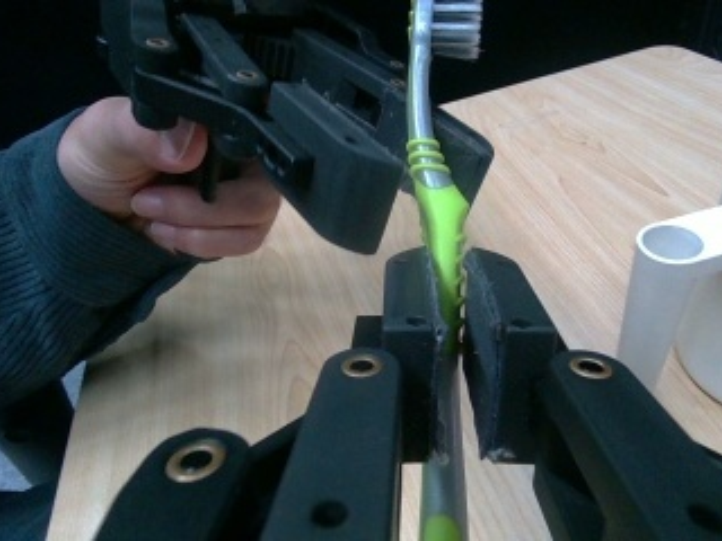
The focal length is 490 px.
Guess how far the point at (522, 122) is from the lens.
roughly 0.446 m
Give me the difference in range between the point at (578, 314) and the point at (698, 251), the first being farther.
roughly 0.109 m
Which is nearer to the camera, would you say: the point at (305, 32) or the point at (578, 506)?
the point at (578, 506)
